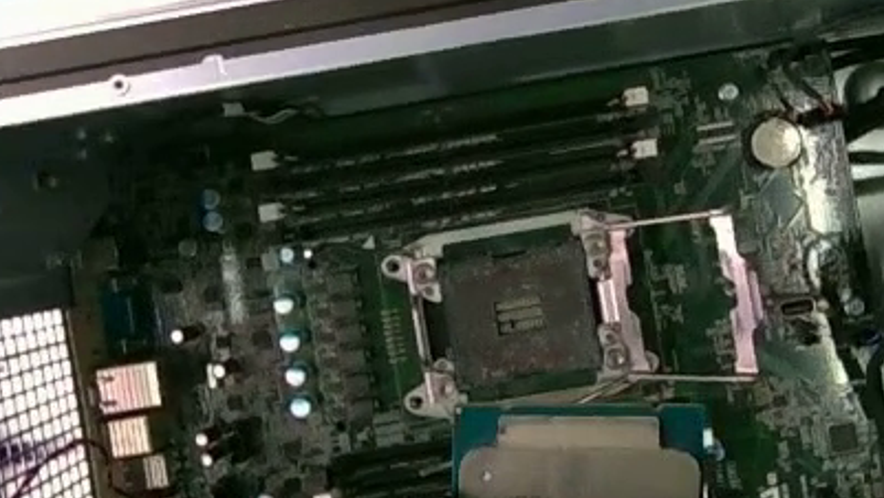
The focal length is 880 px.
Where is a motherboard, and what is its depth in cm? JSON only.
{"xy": [314, 278], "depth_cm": 35.4}
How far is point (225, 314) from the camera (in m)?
0.354
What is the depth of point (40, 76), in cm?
20.6
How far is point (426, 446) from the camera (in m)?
0.350
